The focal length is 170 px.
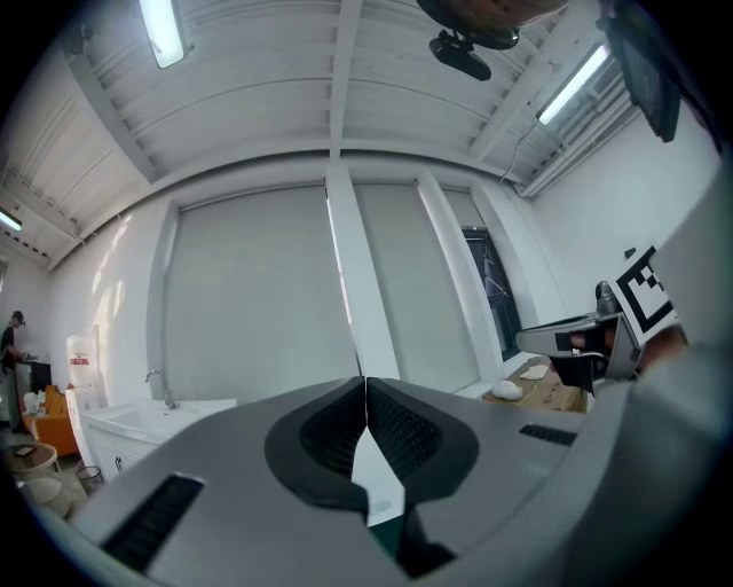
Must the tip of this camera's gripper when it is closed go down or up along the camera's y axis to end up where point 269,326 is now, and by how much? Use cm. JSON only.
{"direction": "down", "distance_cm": 17.5}

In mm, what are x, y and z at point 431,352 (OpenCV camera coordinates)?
(509, 465, 1276)

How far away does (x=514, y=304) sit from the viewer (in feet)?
5.435

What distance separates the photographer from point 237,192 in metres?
1.311

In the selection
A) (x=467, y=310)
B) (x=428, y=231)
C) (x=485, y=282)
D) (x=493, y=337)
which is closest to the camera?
(x=493, y=337)

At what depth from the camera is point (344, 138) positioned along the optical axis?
1279 mm

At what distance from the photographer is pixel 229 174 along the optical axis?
3.772 feet

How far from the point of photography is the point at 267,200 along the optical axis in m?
1.365

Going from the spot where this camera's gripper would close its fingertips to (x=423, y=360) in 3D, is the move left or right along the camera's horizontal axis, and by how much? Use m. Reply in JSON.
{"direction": "right", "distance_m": 0.428}

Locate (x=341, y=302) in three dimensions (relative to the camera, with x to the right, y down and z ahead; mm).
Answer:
(-177, 64, 1253)

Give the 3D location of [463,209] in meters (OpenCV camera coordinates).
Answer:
(1.193, -1.035, 1.854)

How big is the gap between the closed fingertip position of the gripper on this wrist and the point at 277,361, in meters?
1.193

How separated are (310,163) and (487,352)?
2.252 metres

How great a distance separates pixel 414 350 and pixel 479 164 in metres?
2.414

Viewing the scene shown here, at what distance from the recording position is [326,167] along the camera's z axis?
1.417 m

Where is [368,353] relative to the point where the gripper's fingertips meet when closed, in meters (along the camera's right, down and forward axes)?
(0.005, 0.324, 0.939)

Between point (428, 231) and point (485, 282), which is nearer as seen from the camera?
point (428, 231)

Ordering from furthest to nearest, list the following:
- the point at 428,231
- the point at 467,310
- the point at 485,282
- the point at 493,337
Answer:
the point at 485,282 > the point at 428,231 > the point at 467,310 > the point at 493,337

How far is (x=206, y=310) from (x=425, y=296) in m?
1.724

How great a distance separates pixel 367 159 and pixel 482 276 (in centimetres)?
181.9

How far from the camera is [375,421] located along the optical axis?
3.85 inches

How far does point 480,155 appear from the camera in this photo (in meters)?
1.574

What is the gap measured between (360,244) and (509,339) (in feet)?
6.611

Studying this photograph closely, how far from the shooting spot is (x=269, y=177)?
1.311m

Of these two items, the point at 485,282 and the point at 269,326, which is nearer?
the point at 269,326

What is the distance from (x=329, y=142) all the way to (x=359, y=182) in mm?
494

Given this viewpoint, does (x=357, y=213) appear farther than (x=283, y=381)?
Yes
